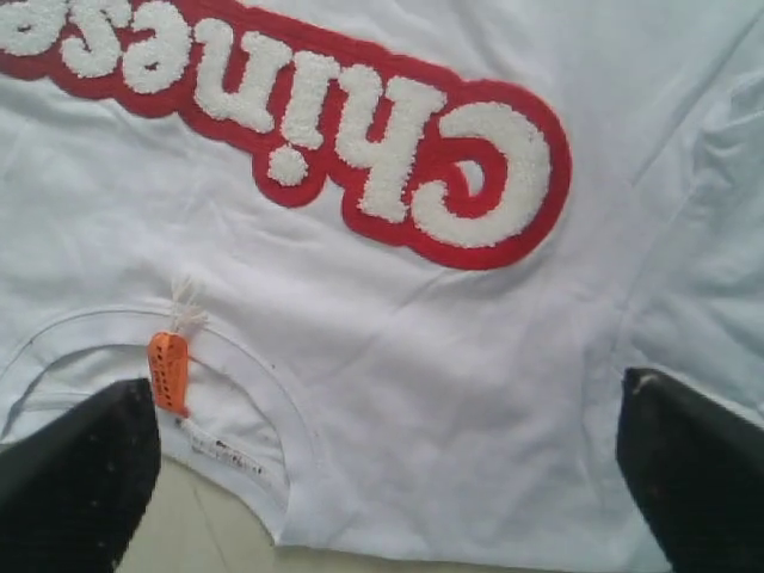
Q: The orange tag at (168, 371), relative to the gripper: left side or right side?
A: Left.
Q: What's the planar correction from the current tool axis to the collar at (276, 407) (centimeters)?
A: 5.6 cm to the left; 10.8 cm down.
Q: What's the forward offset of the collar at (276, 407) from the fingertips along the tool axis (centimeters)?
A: About 16.0 cm.
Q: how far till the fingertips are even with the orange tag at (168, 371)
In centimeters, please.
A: About 16.0 cm.
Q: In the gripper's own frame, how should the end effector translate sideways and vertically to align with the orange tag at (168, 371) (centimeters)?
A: 10.9 cm to the left; 8.7 cm down.
